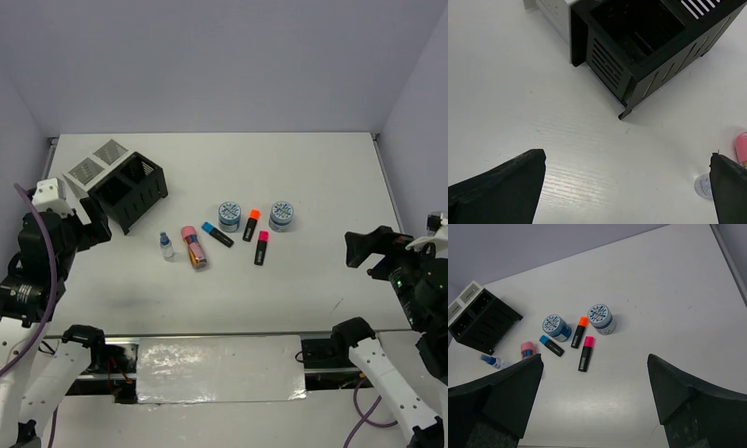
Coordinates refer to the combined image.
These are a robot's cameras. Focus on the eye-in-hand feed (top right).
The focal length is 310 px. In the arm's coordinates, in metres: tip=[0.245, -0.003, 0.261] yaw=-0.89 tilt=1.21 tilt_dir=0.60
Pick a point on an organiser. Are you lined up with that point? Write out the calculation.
Organiser: at (653, 22)
Spot straight below the gripper: (592, 199)
Error right in the picture ≈ 0.057 m
Error up in the picture ≈ 0.205 m
Picture right, in the arm's axes = (cos(yaw), sin(yaw)) = (cos(-0.89), sin(-0.89)) = (0.629, -0.777)
Picture up, in the arm's axes = (-sin(yaw), cos(yaw)) = (0.777, 0.629)
Move = error right × picture right + error up × picture up = 0.057 × (0.629, -0.777) + 0.205 × (0.777, 0.629) = (0.195, 0.085) m
Target = tip + move = (0.245, -0.003) + (0.195, 0.085) = (0.440, 0.082) m
Distance to move = √(0.195² + 0.085²) = 0.213 m
Lined up (within 0.02 m)? 0.213 ≥ 0.02, so no
